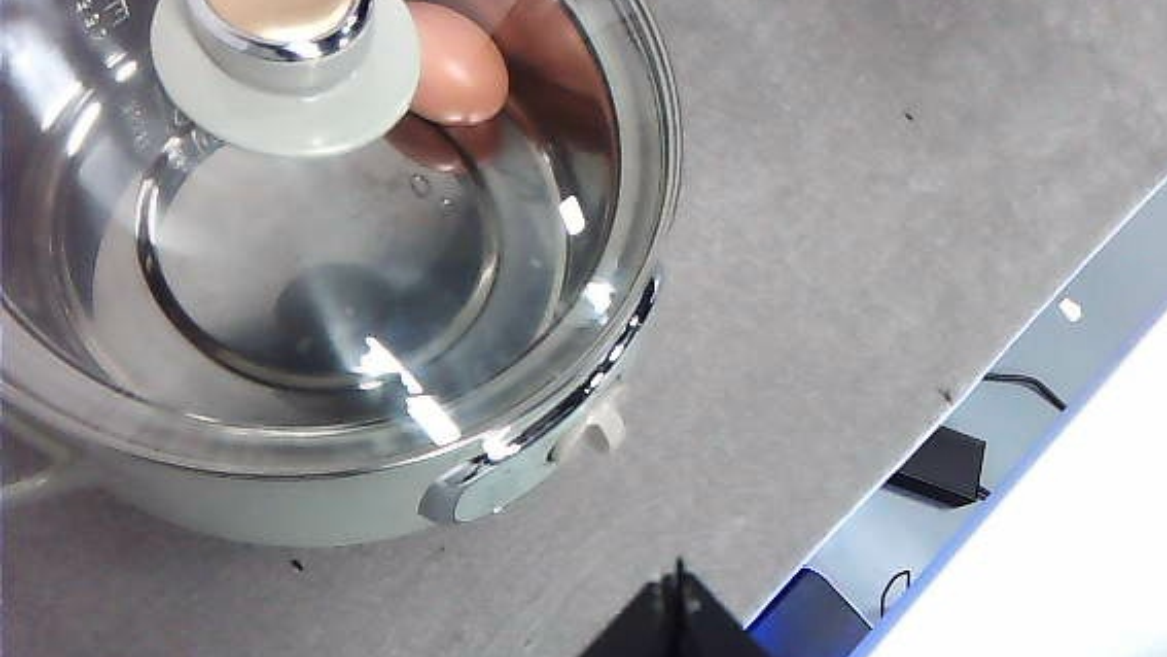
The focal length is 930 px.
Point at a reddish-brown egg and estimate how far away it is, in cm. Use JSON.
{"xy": [451, 64], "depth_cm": 36.8}
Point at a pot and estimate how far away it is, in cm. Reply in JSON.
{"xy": [311, 476], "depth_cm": 26.5}
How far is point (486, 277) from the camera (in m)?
0.402
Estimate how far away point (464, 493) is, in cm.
31.5
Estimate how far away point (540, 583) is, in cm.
40.9
